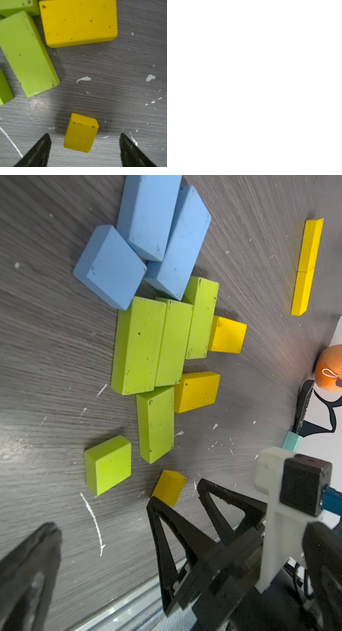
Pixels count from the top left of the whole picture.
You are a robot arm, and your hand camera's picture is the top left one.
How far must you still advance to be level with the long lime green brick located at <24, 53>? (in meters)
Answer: Close to 0.017 meters.
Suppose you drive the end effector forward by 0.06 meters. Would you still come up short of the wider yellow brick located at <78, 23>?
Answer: no
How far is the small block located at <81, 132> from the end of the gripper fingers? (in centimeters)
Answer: The fingertips are 0.8 centimeters from the small block located at <81, 132>.
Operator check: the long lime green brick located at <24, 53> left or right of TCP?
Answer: Left for the long lime green brick located at <24, 53>.
